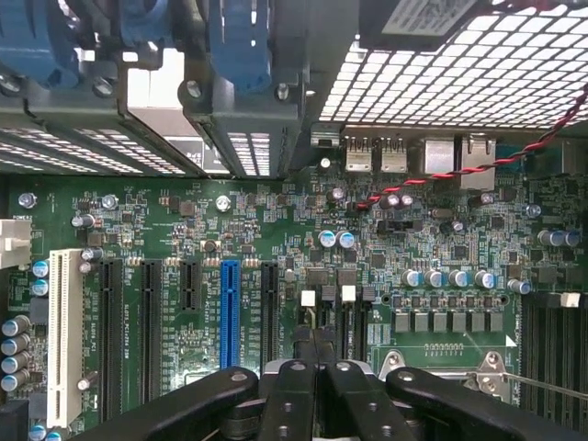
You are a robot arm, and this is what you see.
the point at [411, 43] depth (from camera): 2.6 inches.
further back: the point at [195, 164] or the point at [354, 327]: The point at [354, 327].
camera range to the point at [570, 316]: 7.8 inches.
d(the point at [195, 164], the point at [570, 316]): 8.4 inches.
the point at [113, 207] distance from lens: 7.4 inches.
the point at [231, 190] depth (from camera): 7.6 inches.
